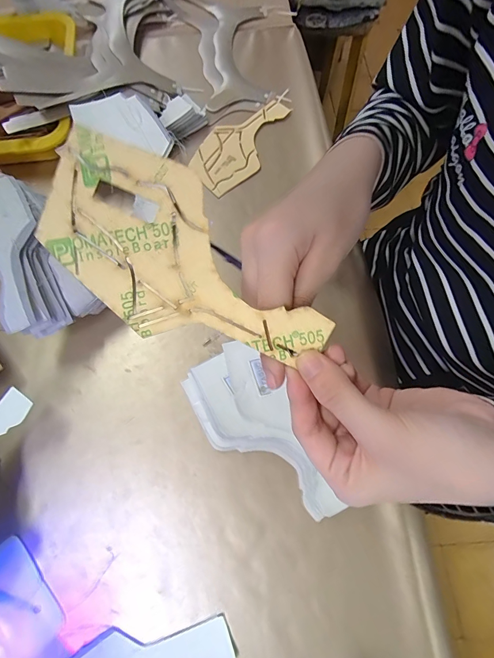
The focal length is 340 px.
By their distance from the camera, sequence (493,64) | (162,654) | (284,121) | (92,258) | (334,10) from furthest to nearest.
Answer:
(334,10)
(284,121)
(162,654)
(493,64)
(92,258)

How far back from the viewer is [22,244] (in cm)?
29.2

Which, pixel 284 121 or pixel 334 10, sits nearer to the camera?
pixel 284 121

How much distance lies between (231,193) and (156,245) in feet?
0.904

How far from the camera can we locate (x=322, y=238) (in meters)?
0.195

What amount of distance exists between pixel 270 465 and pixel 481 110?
1.040ft

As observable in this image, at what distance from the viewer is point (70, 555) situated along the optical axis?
299 mm

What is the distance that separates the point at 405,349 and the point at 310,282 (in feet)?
0.726

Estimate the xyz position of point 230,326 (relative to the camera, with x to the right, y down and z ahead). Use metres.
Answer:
(-0.010, -0.002, 0.186)

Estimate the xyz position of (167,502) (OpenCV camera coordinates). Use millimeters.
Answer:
(-73, 158, 316)

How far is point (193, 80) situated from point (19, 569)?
1.978 ft

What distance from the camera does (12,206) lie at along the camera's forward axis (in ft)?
0.991

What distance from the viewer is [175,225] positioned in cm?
17.8

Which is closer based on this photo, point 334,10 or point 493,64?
point 493,64

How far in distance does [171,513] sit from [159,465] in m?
0.043

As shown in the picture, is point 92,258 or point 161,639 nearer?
point 92,258

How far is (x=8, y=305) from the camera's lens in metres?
0.285

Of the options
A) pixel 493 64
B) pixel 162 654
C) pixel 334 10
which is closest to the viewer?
pixel 493 64

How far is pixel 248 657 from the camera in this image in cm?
28.4

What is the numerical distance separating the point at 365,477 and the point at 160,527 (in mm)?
209

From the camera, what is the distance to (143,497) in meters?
0.315

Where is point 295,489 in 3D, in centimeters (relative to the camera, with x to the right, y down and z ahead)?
(4.3, 14.6, 32.1)

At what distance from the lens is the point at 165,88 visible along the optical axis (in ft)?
1.526
